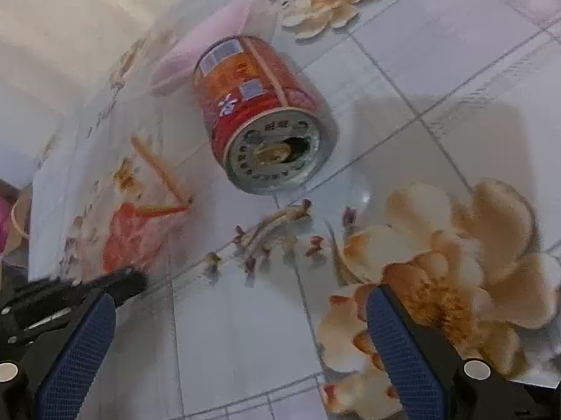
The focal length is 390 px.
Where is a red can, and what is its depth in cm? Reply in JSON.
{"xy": [271, 130], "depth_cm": 19.5}
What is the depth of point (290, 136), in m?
0.201
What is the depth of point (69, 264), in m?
0.411
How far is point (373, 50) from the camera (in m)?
0.236
